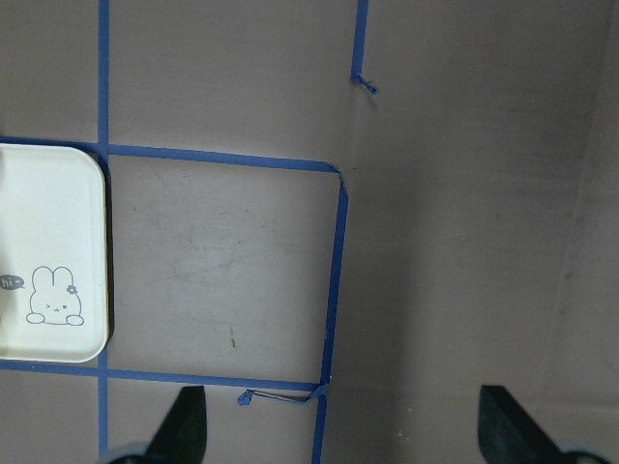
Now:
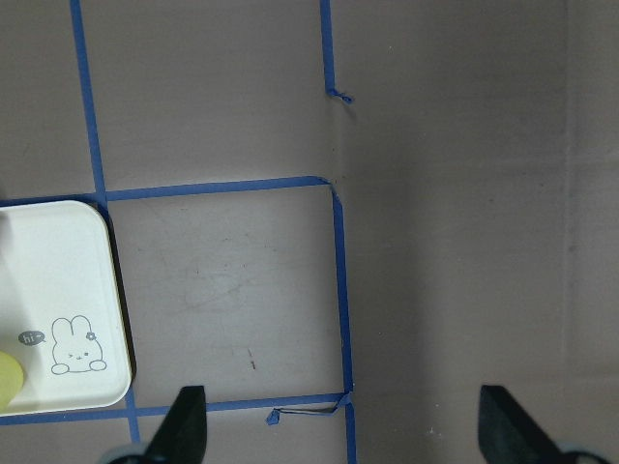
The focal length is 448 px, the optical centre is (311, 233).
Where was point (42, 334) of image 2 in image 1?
[21, 280]
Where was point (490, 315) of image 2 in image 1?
[477, 329]
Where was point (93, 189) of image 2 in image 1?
[95, 140]
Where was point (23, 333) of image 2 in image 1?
[2, 277]
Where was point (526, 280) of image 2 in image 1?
[518, 300]
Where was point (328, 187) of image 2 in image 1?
[337, 175]
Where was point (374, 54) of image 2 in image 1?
[406, 47]
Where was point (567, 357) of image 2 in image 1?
[544, 381]
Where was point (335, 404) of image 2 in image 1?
[309, 394]
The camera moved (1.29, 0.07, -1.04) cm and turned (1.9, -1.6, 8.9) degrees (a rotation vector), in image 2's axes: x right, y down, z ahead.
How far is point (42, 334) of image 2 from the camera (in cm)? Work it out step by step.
Same point in image 1: (21, 280)
Lens distortion: small
Corrected for the turn = (21, 280) rotated by (-1.9, 1.6, -8.9) degrees = (49, 337)
Shift in x = 49 − 42 = 7 px, too small to triangulate
Estimated depth ≈ 47.7 cm
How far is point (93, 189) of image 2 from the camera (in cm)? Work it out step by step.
Same point in image 1: (95, 140)
Lens distortion: small
Corrected for the turn = (95, 140) rotated by (-1.9, 1.6, -8.9) degrees = (101, 189)
Shift in x = 101 − 93 = 8 px, too small to triangulate
Estimated depth ≈ 45.5 cm
